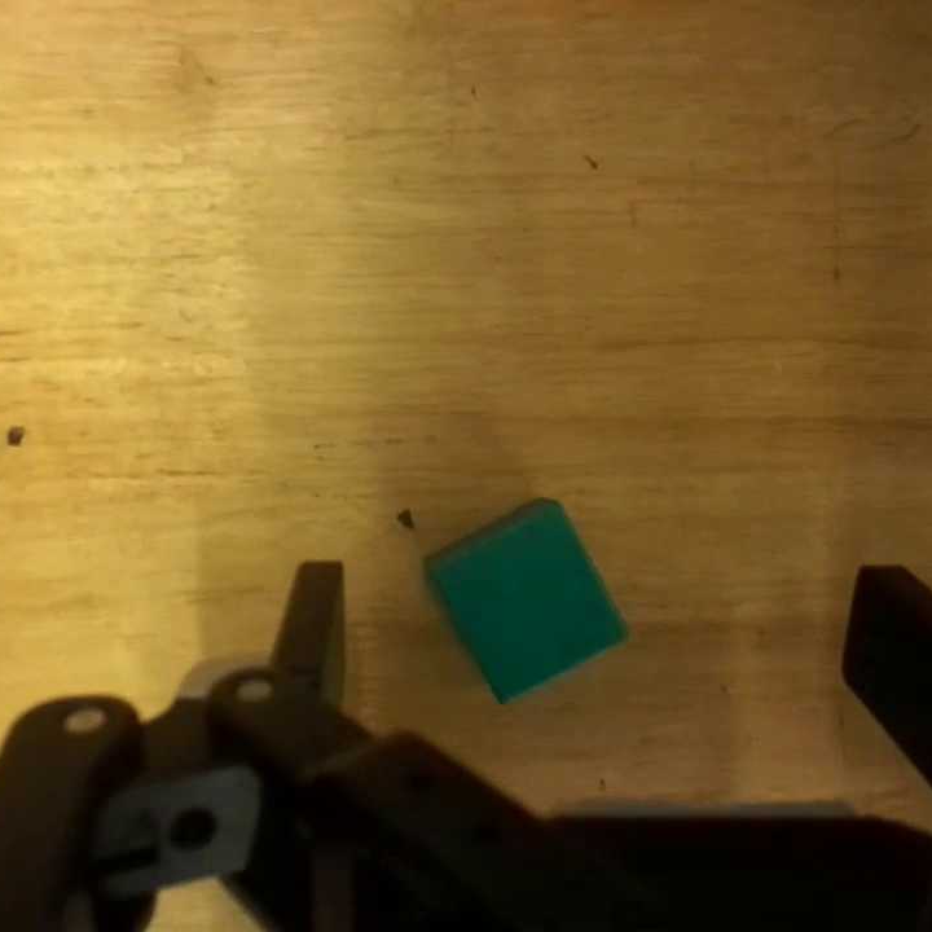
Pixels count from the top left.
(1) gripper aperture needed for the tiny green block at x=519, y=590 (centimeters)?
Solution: 3.2 centimeters
